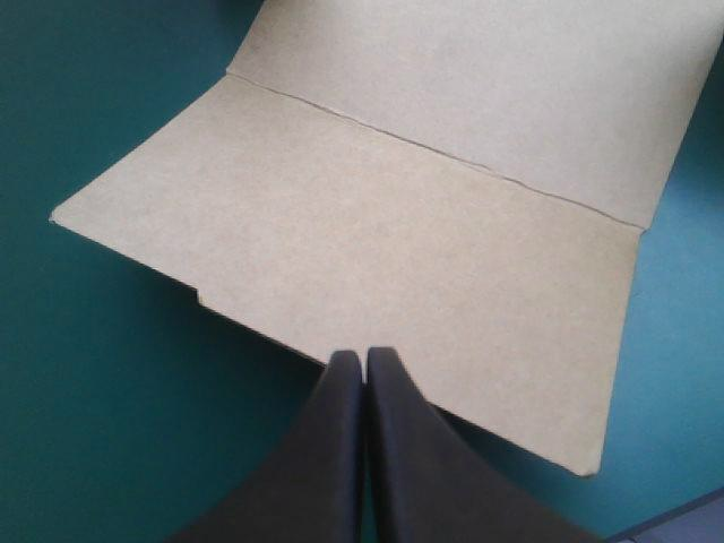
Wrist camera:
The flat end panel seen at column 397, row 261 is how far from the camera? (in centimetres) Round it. 18
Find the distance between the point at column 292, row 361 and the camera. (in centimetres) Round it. 20
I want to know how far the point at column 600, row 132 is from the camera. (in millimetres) 201
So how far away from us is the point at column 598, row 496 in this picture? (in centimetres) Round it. 18
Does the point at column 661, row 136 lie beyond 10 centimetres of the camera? Yes
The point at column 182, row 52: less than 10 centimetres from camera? No
